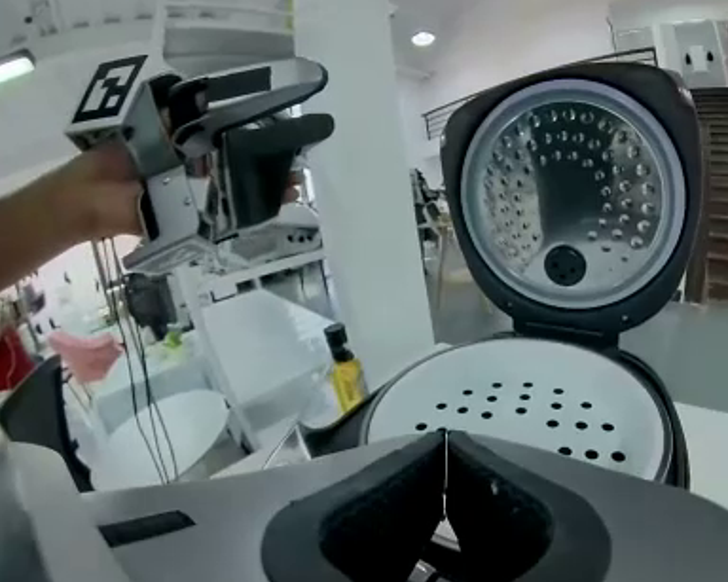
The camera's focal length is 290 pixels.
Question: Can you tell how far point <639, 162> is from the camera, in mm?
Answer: 159 mm

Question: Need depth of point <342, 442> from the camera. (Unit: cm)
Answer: 22 cm

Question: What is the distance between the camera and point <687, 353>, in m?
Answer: 0.87 m

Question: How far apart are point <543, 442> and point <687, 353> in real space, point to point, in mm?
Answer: 1679 mm

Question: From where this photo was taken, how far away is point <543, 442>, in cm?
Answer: 19 cm

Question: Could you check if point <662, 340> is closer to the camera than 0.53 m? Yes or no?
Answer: no

